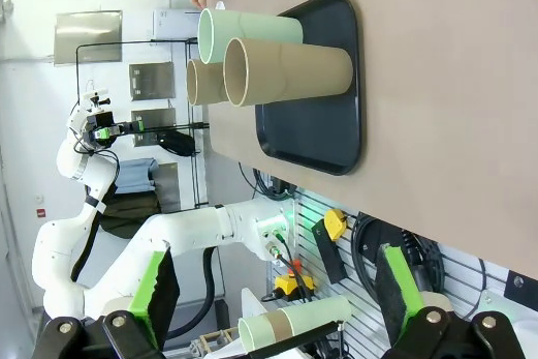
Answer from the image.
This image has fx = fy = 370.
Is the cup too wide to fit between gripper fingers opened all the way to 15 cm?
Answer: no
On screen, is the cup positioned down or up compared with the black tray at column 315, row 132?
Answer: up
